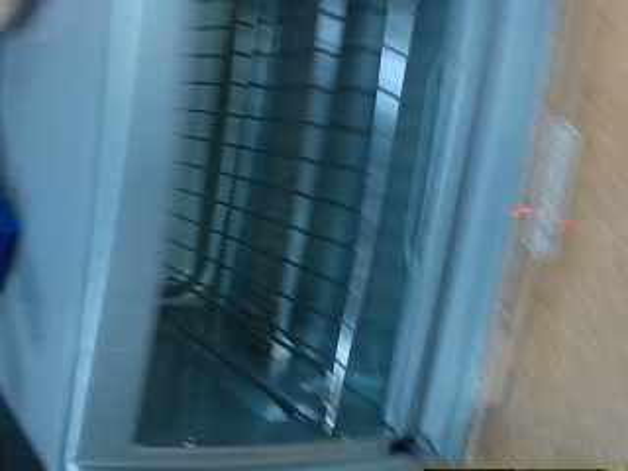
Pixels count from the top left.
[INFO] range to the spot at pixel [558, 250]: 0.35 metres
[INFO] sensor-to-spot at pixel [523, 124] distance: 0.30 metres
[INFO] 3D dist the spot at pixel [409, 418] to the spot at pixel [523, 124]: 0.16 metres
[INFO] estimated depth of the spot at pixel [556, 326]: 0.35 metres
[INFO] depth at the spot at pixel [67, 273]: 0.24 metres
